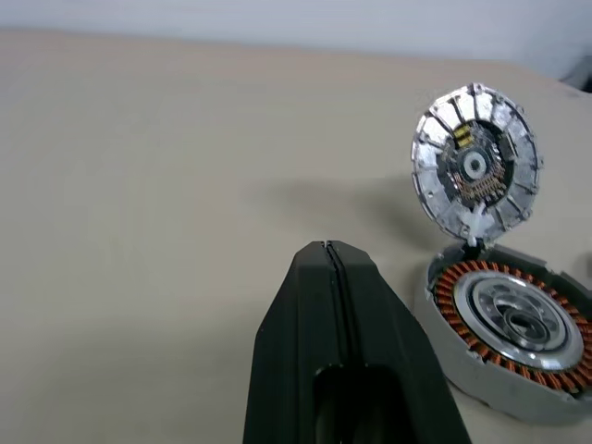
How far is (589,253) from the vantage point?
26.6cm

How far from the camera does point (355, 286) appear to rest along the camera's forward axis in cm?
7.1

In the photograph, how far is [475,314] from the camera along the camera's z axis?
0.566 feet

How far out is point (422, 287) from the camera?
0.185m

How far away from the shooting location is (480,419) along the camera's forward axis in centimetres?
15.6

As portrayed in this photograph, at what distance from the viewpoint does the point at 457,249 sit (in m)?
0.207

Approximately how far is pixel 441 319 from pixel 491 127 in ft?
0.400

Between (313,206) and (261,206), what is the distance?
3.6cm

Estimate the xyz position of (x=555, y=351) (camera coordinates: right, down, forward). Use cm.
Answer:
(11.5, 5.6, 16.0)

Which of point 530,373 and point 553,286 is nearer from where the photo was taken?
point 530,373

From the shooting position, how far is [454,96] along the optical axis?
0.672ft

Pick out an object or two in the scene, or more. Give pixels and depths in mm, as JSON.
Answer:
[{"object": "housing", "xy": [509, 324], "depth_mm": 168}]

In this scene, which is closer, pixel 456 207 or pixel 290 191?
pixel 456 207

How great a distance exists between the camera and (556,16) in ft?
2.786

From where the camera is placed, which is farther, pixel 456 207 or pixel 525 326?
pixel 456 207

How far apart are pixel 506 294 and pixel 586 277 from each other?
0.112 meters

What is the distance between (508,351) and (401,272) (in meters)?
0.073

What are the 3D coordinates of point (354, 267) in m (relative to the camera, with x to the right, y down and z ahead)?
(0.012, 0.009, 0.077)
